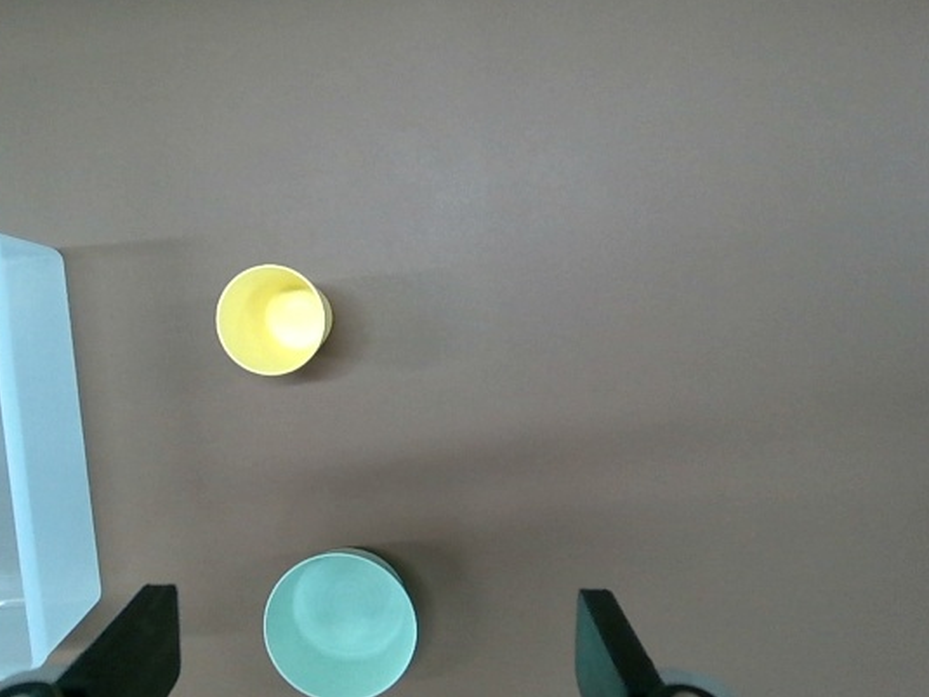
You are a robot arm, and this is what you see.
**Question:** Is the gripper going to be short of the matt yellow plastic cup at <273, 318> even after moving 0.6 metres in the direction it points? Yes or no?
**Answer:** no

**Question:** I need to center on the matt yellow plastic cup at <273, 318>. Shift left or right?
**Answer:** left

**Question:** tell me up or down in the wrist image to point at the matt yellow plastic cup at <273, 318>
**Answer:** up

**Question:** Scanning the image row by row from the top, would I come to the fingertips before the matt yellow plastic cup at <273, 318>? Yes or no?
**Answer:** no

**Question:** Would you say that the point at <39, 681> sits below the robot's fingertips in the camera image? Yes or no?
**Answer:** yes

